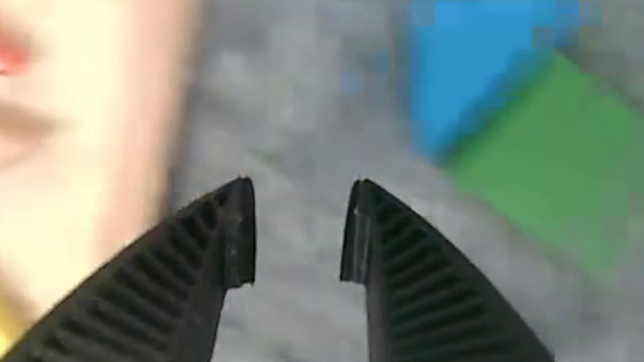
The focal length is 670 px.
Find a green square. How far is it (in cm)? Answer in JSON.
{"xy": [568, 163], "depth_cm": 14.9}
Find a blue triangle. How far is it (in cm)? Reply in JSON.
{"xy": [479, 43], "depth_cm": 14.0}
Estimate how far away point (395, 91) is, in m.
0.151
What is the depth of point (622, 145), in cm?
14.8
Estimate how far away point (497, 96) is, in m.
0.144
